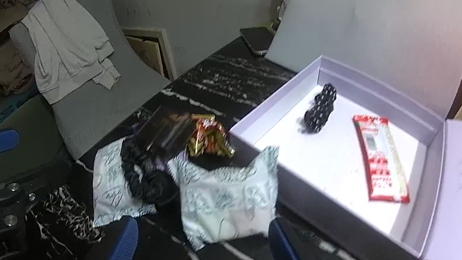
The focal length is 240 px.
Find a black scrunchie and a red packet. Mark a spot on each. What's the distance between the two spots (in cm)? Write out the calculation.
Black scrunchie: at (156, 188), depth ≈ 22.4 cm
Red packet: at (384, 169), depth ≈ 23.0 cm
Offset in the image plane ≈ 26.0 cm
Depth offset = 23.0 - 22.4 = 0.6 cm
Total distance = √(offset in the image plane² + depth offset²) = √(26.0² + 0.6²) = 26.0 cm
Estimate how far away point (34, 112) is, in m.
0.80
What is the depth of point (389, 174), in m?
0.23
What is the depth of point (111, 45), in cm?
84.5
